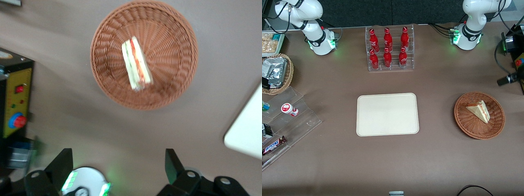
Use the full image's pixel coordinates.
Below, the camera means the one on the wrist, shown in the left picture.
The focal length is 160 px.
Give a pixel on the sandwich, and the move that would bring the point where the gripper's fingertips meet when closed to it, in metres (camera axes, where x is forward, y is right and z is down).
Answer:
(136, 63), offset (0.242, 0.023, -0.146)

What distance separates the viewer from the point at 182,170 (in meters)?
0.114

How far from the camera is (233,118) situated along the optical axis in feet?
1.724

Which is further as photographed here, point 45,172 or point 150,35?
point 150,35

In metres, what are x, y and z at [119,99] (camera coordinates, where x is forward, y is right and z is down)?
(0.492, -0.038, -0.003)

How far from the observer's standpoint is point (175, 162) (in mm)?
120

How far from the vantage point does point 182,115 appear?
1.777 feet

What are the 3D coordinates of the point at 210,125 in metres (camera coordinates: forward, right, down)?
(0.545, 0.269, 0.088)

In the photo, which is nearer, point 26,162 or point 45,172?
point 45,172

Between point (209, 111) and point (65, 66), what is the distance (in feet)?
1.650

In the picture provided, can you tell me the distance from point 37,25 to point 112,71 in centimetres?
26.4

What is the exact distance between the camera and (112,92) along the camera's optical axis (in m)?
0.490

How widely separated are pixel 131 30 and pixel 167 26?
0.326 ft

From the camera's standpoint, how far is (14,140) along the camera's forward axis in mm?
586

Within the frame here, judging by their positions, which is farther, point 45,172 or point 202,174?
point 202,174

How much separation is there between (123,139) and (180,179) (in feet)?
1.694

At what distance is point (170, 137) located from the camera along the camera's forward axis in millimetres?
578

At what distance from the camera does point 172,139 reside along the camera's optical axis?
580 millimetres
